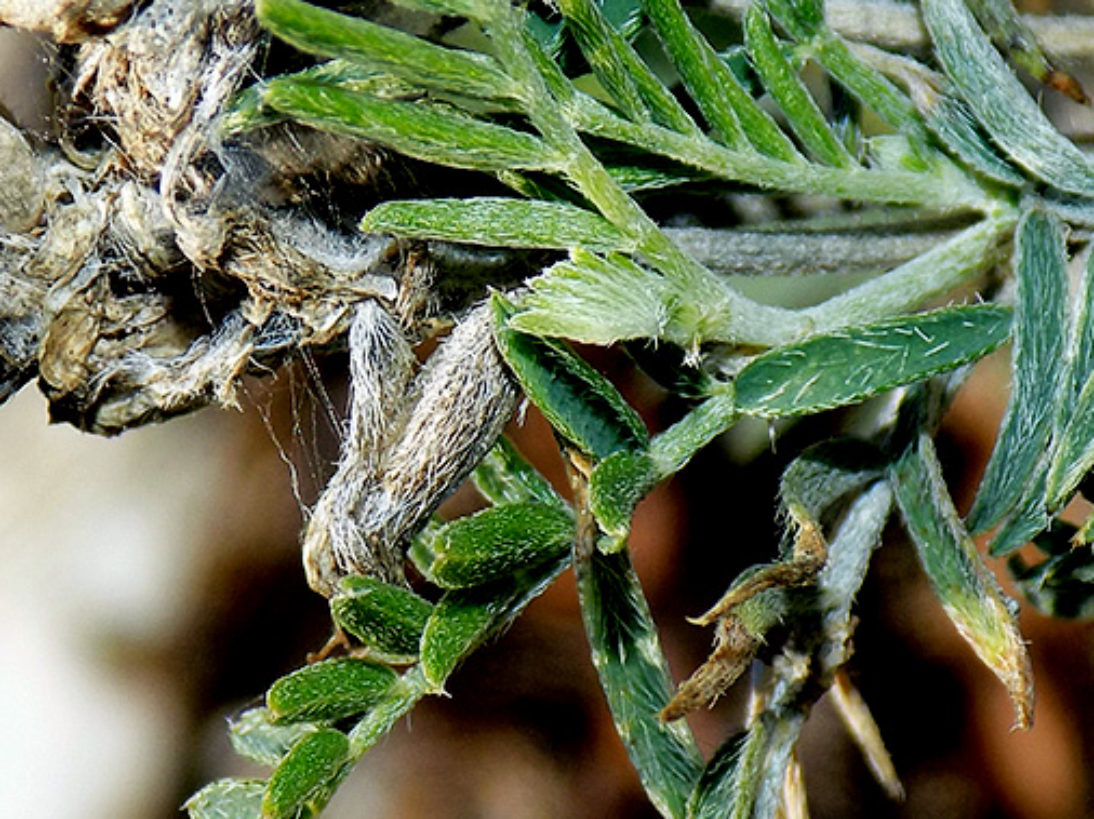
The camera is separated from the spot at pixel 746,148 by 0.085 metres.
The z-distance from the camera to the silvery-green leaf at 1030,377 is 0.087 metres.
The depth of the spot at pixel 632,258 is 0.081 metres.
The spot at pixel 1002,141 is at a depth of 0.089 metres.
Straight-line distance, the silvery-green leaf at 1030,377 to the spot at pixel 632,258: 0.016 metres.
